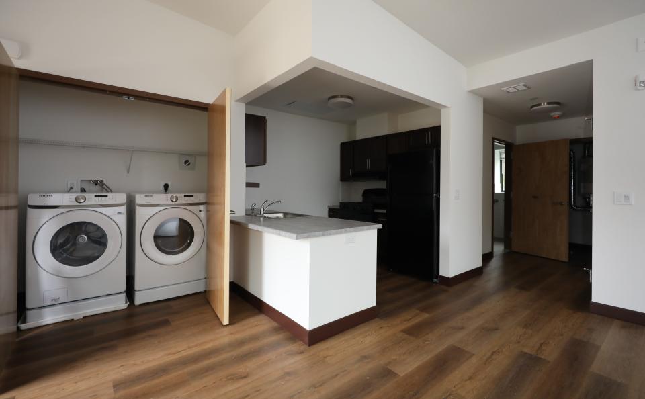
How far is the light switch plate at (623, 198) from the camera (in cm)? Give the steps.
Opposite edges: (613, 198), (632, 198)
Physical size ≈ 17.7 cm
Apparent size = 632 - 613 = 19 px
Focal length ≈ 300 px
Depth = focal length * physical size / apparent size = 300 * 17.7 / 19 = 279.5 cm
